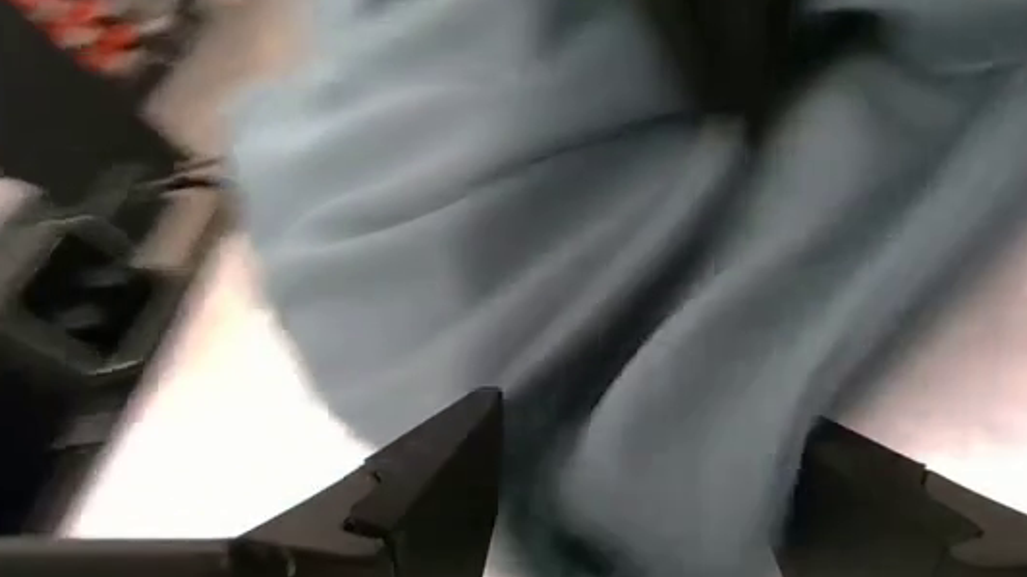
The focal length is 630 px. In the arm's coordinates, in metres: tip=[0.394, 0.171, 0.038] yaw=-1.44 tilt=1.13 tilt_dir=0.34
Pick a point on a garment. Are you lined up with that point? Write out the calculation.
Garment: pixel (531, 236)
Spot straight below the gripper: (629, 426)
Gap right in the image ~ -0.017 m
Gap up in the image ~ 0.047 m
Image right, in the arm's axes = (cos(yaw), sin(yaw)) = (cos(-1.44), sin(-1.44)) = (0.130, -0.991)
Image up, in the arm's axes = (-sin(yaw), cos(yaw)) = (0.991, 0.130)
Move = gap right * image right + gap up * image up = -0.017 * (0.130, -0.991) + 0.047 * (0.991, 0.130) = (0.044, 0.023) m
Target = tip + move = (0.394, 0.171) + (0.044, 0.023) = (0.438, 0.194) m
Distance to move = sqrt(0.044**2 + 0.023**2) = 0.050 m
Lined up (within 0.02 m)? 0.050 >= 0.02, so no
